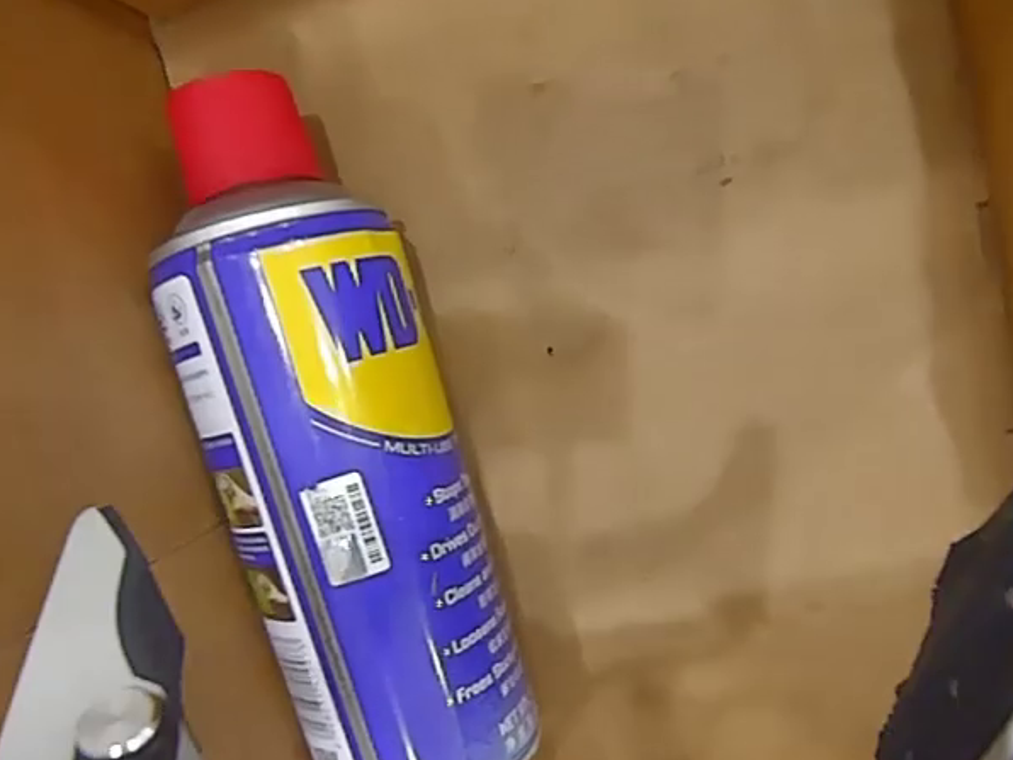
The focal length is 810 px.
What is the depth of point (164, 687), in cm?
8.9
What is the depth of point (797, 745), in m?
0.26
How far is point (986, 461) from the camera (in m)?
0.23
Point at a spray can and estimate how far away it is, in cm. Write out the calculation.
Position in the image: (340, 490)
Endpoints: (216, 485), (448, 407)
Size in pixels = sqrt((448 - 216)^2 + (485 - 407)^2) = 245 px
Real size: about 6.0 cm
Depth = focal length * real size / size in pixels = 810 * 6.0 / 245 = 19.8 cm
